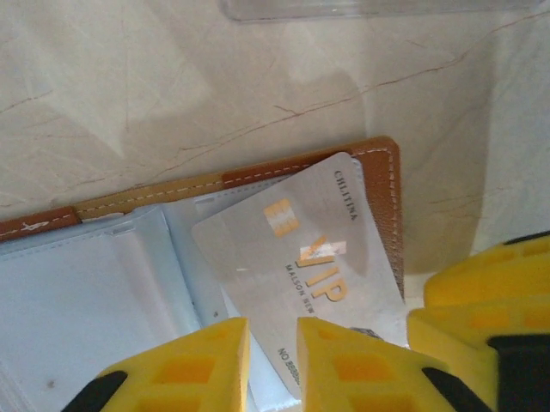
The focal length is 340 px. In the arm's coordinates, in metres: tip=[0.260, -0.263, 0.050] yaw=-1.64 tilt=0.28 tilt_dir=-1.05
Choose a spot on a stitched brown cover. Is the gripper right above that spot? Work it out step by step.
Stitched brown cover: pixel (376, 154)
Spot straight below the gripper: (256, 291)
Offset right in the image ~ 0.042 m
Offset up in the image ~ 0.045 m
Image right, in the arm's axes = (cos(yaw), sin(yaw)) = (cos(-1.64), sin(-1.64)) = (-0.069, -0.998)
Image up, in the arm's axes = (-sin(yaw), cos(yaw)) = (0.998, -0.069)
Move = offset right * image right + offset up * image up = 0.042 * (-0.069, -0.998) + 0.045 * (0.998, -0.069) = (0.042, -0.045) m
Target = tip + move = (0.260, -0.263) + (0.042, -0.045) = (0.302, -0.308) m
Length of the move = sqrt(0.042**2 + (-0.045)**2) = 0.062 m
Lined up (within 0.02 m)? 0.062 >= 0.02, so no
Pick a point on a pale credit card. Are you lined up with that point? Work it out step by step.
Pale credit card: pixel (293, 252)
Spot straight below the gripper: (256, 291)
Offset right in the image ~ 0.013 m
Offset up in the image ~ 0.014 m
Image right, in the arm's axes = (cos(yaw), sin(yaw)) = (cos(-1.64), sin(-1.64)) = (-0.069, -0.998)
Image up, in the arm's axes = (-sin(yaw), cos(yaw)) = (0.998, -0.069)
Move = offset right * image right + offset up * image up = 0.013 * (-0.069, -0.998) + 0.014 * (0.998, -0.069) = (0.013, -0.014) m
Target = tip + move = (0.260, -0.263) + (0.013, -0.014) = (0.273, -0.277) m
Length of the move = sqrt(0.013**2 + (-0.014)**2) = 0.019 m
Lined up (within 0.02 m)? 0.019 < 0.02, so yes
